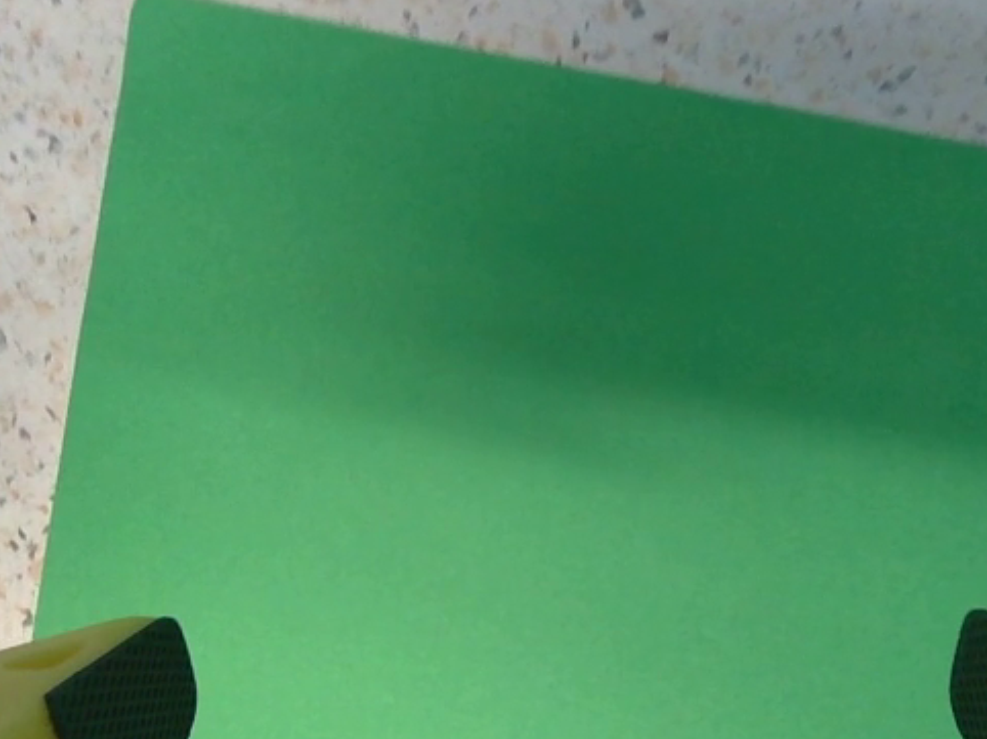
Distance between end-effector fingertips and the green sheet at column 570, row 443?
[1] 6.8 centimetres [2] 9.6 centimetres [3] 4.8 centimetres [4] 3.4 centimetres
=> 1
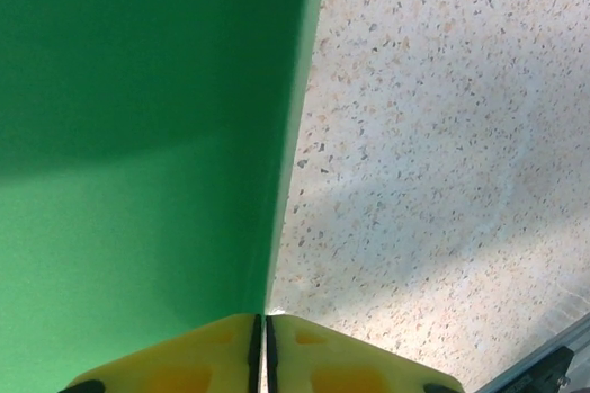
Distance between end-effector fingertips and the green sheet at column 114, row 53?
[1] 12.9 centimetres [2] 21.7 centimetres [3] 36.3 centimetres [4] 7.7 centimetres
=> 4
